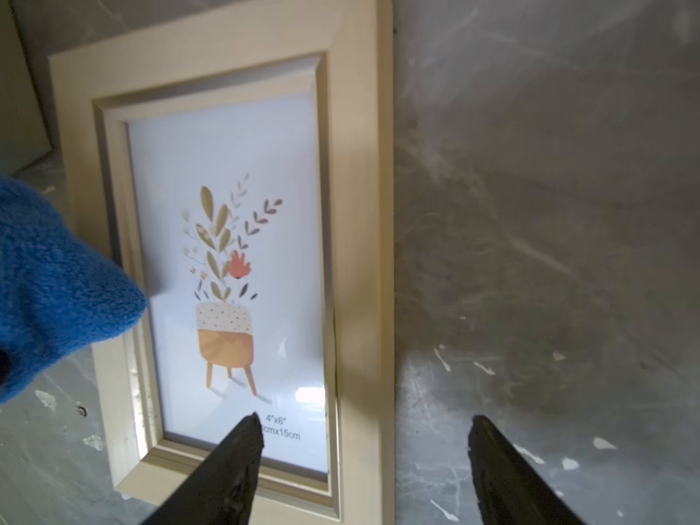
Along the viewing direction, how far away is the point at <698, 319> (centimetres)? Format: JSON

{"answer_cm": 8.7}

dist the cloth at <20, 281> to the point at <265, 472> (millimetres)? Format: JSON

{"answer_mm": 121}

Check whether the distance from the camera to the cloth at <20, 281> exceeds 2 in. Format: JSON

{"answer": true}

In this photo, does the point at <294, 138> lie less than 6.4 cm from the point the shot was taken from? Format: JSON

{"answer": false}

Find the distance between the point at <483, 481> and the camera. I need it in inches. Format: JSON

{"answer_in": 3.4}

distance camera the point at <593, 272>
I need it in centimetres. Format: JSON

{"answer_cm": 9.5}

